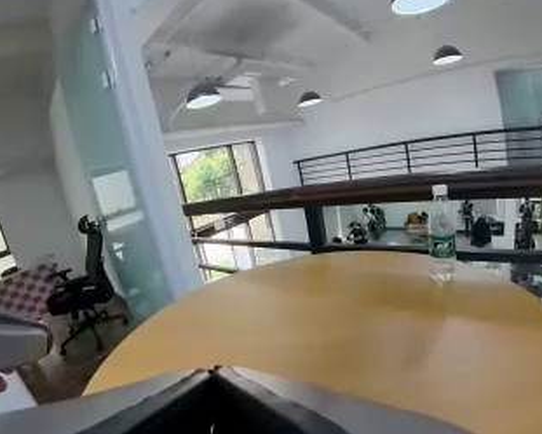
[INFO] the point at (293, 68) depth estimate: 5.82 m.
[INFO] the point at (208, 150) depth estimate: 5.77 m.
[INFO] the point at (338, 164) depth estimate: 7.04 m.
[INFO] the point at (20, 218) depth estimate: 2.80 m.
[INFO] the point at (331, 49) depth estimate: 5.71 m.
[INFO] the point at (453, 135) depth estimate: 5.18 m.
